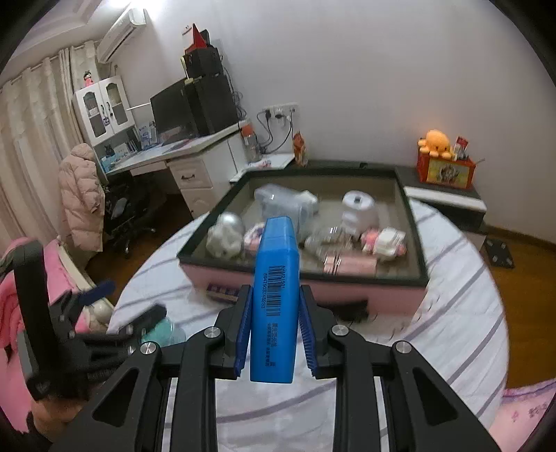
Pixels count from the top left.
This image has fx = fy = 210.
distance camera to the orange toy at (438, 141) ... 744 millimeters
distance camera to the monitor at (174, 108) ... 1274 millimeters
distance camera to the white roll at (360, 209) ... 251 millimeters
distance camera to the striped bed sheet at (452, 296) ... 178 millimeters
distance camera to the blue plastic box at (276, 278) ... 111 millimeters
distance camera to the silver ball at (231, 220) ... 300 millimeters
